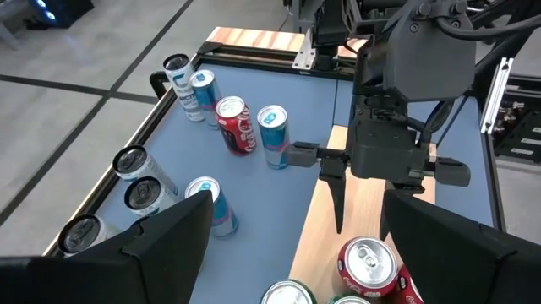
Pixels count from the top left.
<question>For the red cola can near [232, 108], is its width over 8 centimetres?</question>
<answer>Nope</answer>
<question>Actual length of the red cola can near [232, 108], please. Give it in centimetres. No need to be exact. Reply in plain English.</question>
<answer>It comes to about 13 centimetres.</answer>
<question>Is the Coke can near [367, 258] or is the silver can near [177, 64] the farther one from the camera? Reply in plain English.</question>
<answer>The more distant is the silver can.</answer>
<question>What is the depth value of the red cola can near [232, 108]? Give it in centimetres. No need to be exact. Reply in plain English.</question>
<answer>The depth is 52 centimetres.</answer>
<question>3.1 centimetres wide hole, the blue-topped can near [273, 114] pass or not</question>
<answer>Nope</answer>
